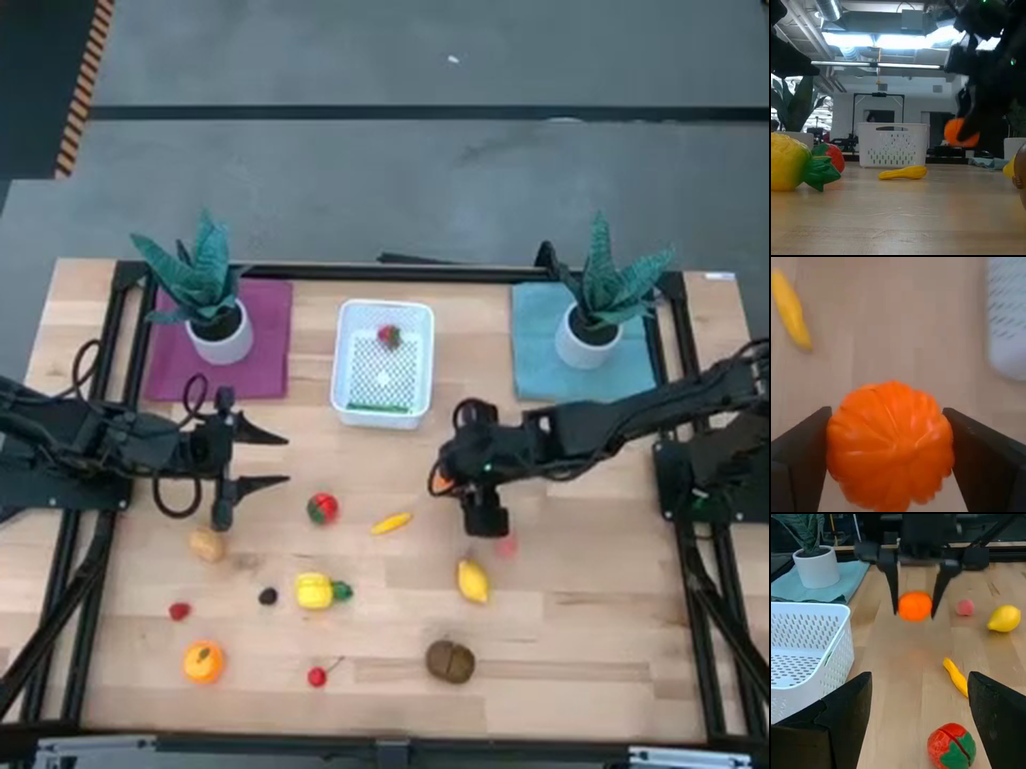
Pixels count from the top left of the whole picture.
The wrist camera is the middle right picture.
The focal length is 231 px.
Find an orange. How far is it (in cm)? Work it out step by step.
Pixel: (890, 442)
Edge pixels: (827, 446), (952, 446)
Apparent size = 952 - 827 = 125 px
Physical size ~ 4.8 cm
Distance from the camera = focal length * physical size / apparent size = 231 * 4.8 / 125 = 8.9 cm
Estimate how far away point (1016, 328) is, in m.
0.150
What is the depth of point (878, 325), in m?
0.179
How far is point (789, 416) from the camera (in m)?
0.158
